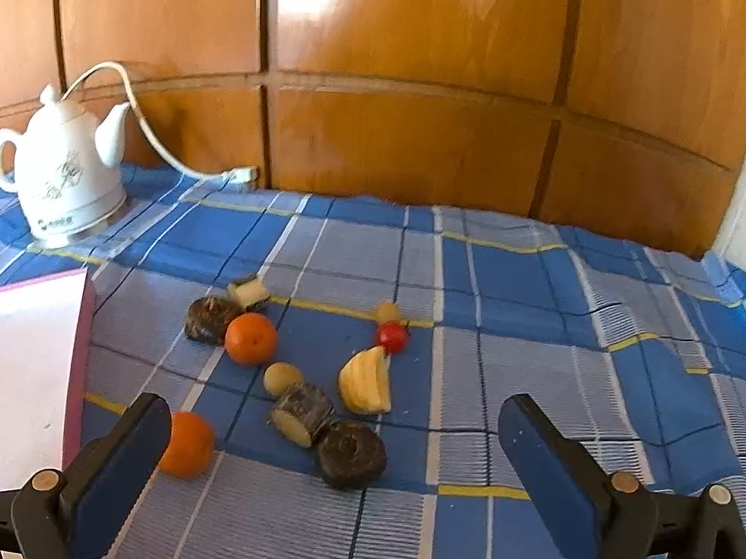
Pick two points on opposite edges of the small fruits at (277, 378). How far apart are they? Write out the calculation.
Real span: about 2.8 cm
Endpoints: (263, 386), (298, 368)
Span in pixels = sqrt((298 - 263)^2 + (386 - 368)^2) = 39 px
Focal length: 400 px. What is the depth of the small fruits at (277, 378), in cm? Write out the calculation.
Distance = focal length * real span / span in pixels = 400 * 2.8 / 39 = 28.7 cm
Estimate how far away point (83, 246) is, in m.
0.418
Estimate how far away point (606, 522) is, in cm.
5.2
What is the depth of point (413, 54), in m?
0.431
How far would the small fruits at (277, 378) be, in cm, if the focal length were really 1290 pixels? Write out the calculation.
Distance = focal length * real span / span in pixels = 1290 * 2.8 / 39 = 92.6 cm
